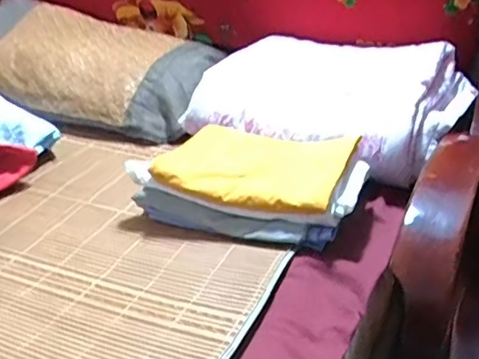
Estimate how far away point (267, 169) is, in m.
0.809
